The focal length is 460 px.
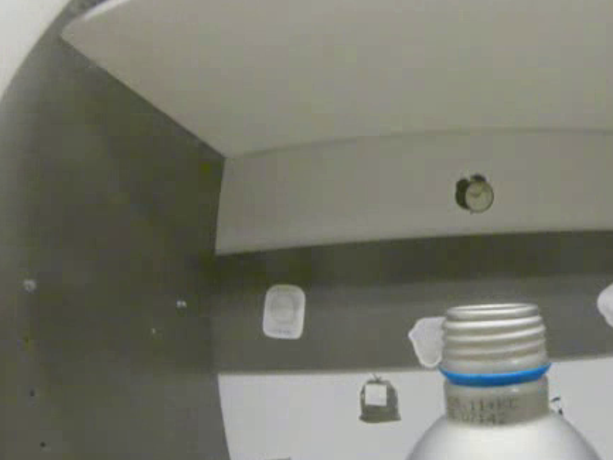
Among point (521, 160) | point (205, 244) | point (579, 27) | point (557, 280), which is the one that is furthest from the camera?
point (205, 244)

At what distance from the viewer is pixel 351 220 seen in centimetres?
38.8

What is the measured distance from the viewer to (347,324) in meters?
0.362

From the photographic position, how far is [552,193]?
0.337 m

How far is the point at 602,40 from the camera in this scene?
223 millimetres

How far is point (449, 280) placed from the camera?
13.52 inches

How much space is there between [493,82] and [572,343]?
239 mm

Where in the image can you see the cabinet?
(89,361)

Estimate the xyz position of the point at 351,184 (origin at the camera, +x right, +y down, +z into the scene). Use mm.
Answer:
(38, -45, 399)

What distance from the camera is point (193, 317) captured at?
37.7 centimetres

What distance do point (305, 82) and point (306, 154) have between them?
0.112 m

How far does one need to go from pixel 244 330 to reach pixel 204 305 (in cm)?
4.4

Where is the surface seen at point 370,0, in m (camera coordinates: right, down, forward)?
(0.018, -0.147, 0.229)

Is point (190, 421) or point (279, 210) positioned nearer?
point (190, 421)

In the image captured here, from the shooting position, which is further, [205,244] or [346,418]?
[205,244]

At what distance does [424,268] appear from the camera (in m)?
0.354

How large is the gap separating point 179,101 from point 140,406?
9.70 inches

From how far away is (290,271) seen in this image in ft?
1.286
